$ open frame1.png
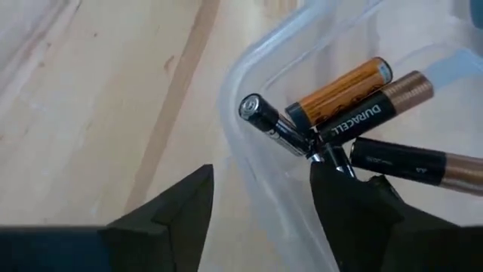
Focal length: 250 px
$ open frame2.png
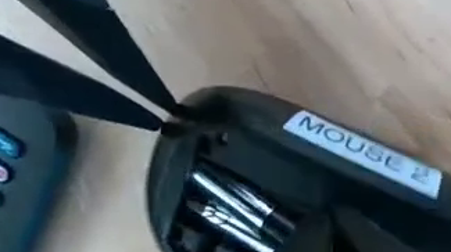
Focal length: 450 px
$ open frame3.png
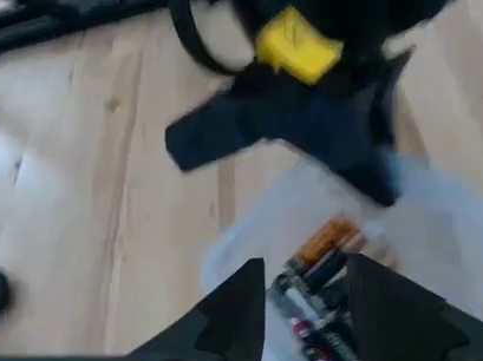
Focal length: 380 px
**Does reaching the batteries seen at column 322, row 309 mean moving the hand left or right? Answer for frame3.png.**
Right.

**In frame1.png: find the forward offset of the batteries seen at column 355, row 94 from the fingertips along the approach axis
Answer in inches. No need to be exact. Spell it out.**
One inch.

